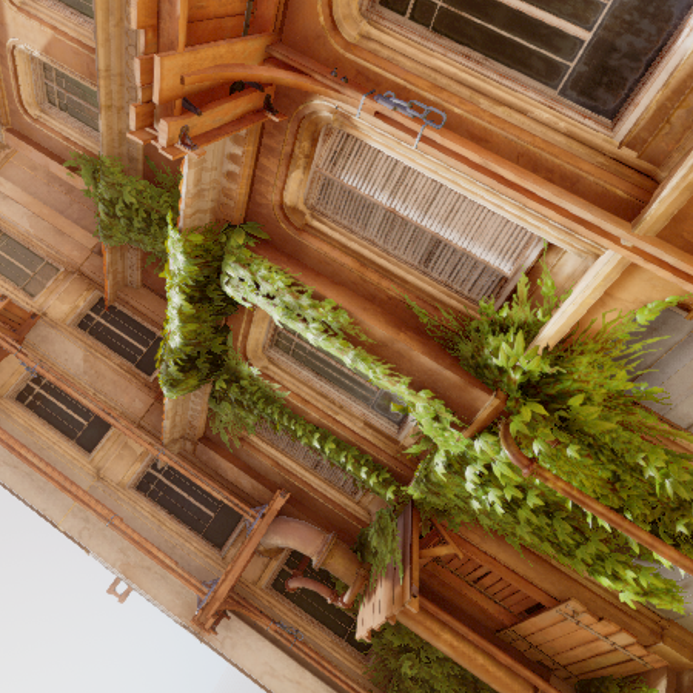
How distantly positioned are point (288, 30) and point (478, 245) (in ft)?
9.64

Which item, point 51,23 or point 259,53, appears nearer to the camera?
point 259,53

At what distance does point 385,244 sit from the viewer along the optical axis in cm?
607

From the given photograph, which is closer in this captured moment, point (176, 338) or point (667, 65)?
point (667, 65)

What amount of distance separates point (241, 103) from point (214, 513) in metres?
9.36

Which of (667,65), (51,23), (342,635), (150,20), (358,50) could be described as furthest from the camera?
(342,635)

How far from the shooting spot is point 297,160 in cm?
576

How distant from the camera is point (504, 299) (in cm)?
578

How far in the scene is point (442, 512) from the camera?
7.85 metres

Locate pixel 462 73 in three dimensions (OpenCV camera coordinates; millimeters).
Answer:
(1076, -2540, 4523)

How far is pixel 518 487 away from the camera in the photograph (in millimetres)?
6663

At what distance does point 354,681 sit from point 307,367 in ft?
21.9

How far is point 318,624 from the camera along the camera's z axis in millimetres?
10812

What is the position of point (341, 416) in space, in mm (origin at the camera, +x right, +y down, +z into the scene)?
(-95, 1147, 8191)

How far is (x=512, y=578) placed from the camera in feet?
27.3

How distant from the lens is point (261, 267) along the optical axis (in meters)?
6.30

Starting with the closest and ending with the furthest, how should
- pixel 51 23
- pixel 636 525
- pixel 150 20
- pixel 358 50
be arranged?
pixel 150 20
pixel 358 50
pixel 636 525
pixel 51 23

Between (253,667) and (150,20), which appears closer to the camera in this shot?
(150,20)

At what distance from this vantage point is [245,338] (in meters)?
7.94

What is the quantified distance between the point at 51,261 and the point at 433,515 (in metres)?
11.6

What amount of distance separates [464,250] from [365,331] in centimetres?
159

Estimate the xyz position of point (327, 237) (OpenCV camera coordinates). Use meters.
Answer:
(-0.25, -1.39, 6.23)

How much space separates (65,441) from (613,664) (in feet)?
38.9
